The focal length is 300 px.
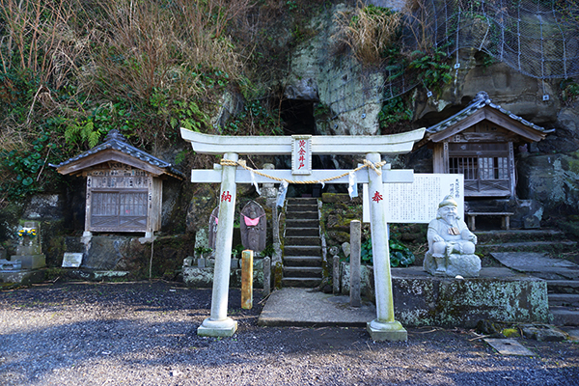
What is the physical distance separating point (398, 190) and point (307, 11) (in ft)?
37.0

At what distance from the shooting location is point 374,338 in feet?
14.7

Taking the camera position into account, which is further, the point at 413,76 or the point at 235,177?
the point at 413,76

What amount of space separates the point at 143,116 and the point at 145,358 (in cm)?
827

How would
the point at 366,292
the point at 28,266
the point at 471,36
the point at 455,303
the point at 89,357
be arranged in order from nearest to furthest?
the point at 89,357
the point at 455,303
the point at 366,292
the point at 28,266
the point at 471,36

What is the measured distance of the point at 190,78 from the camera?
414 inches

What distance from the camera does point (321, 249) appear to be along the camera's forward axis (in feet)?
26.6

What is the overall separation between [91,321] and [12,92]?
919cm

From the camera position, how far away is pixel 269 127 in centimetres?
1388

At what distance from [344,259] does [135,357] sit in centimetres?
519

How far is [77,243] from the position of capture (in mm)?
8594

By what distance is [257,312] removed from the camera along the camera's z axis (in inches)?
234

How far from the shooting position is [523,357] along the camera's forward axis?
13.1ft

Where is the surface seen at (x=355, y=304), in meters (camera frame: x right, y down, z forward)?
(1.28, 2.16, 5.92)

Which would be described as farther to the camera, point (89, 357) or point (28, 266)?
point (28, 266)

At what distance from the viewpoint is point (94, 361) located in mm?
3844

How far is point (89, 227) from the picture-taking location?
28.1 ft

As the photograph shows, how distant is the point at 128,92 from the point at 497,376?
11.7 m

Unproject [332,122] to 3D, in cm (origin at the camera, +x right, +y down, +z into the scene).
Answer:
(191, -315, 1355)

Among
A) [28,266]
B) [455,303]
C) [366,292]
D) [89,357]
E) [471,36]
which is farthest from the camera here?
[471,36]

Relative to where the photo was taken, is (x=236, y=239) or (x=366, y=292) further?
(x=236, y=239)

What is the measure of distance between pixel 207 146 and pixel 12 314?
4.88 m

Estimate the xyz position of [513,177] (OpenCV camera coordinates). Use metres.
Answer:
(7.13, -0.51, 9.69)
